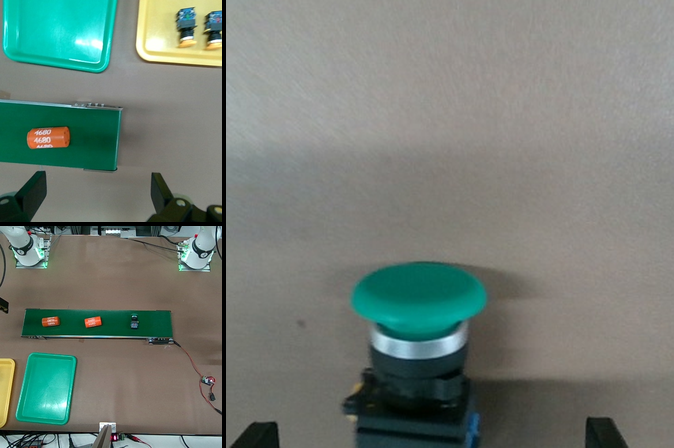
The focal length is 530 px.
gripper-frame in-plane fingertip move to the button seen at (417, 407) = left 0.005 metres, up 0.013 metres
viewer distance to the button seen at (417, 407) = 0.153 metres
